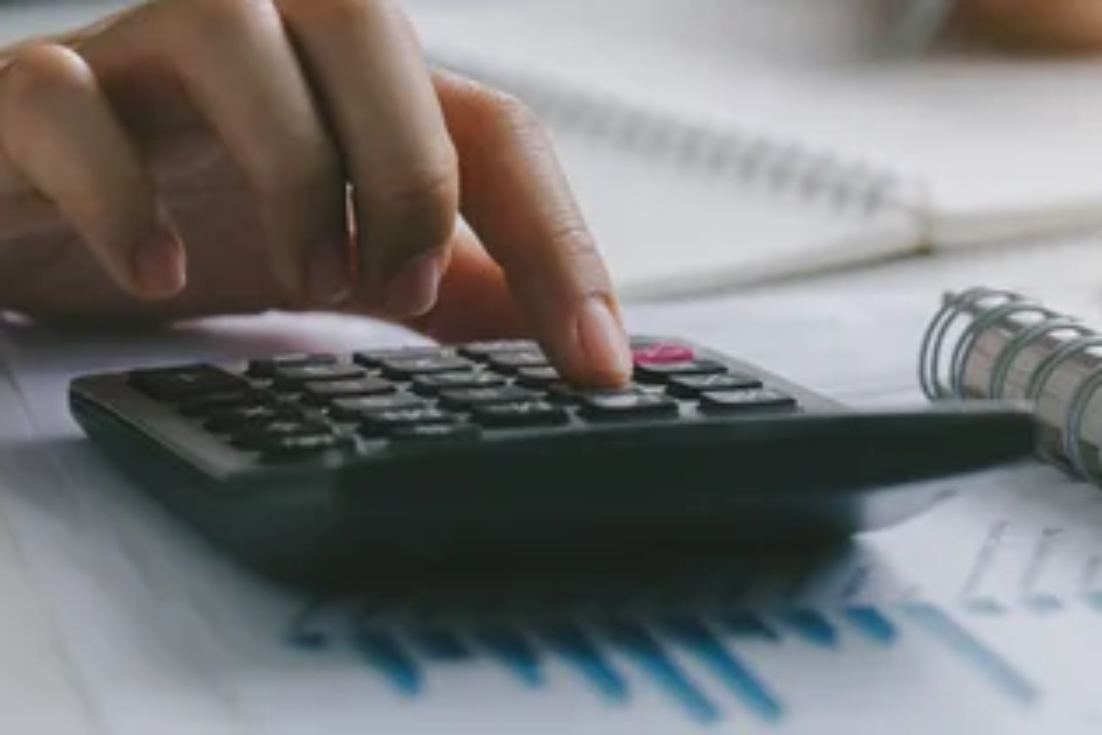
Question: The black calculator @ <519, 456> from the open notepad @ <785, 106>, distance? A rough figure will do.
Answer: approximately 32 cm

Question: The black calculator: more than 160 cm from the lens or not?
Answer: no

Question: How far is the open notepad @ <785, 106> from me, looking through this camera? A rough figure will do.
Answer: approximately 98 cm

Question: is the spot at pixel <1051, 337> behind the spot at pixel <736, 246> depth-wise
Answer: no

